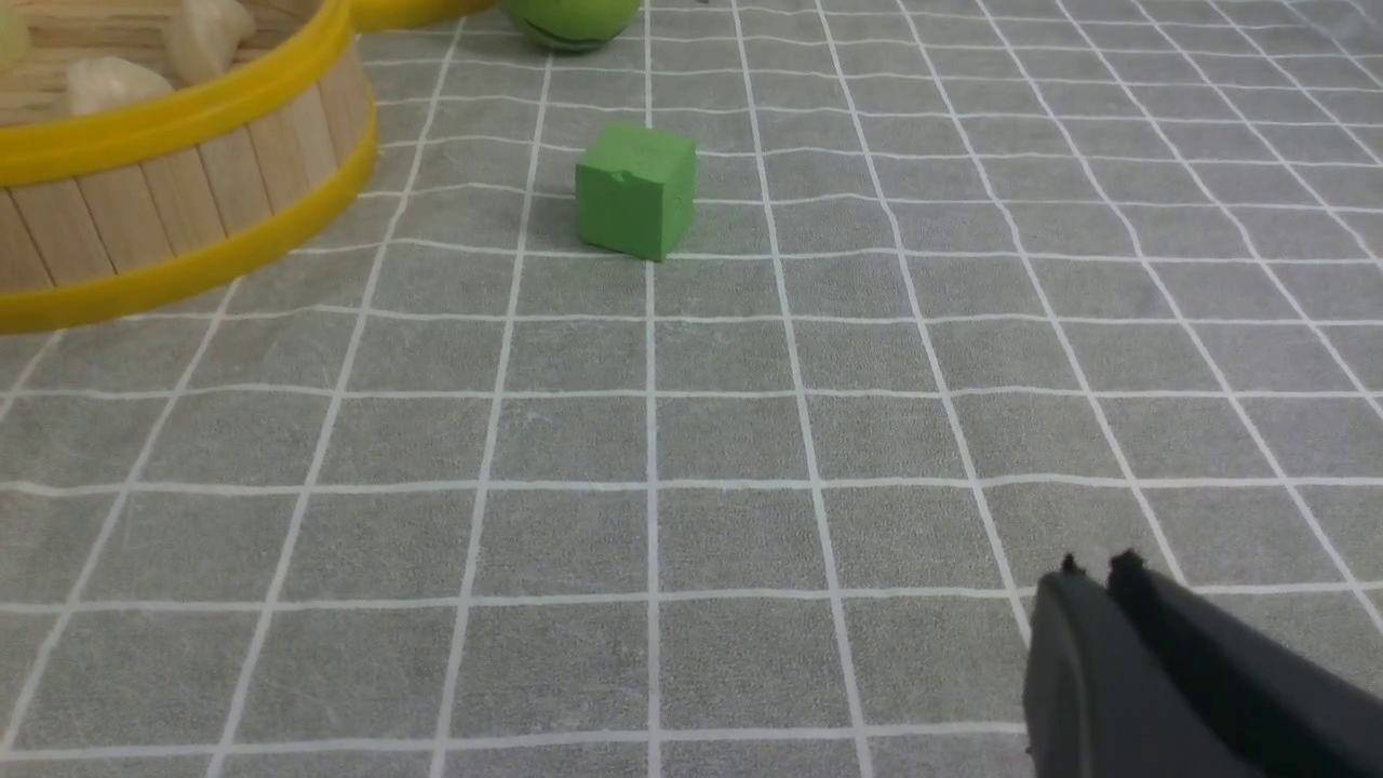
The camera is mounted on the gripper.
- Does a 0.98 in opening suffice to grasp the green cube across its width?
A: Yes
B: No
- B
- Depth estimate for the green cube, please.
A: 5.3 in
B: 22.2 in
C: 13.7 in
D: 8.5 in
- C
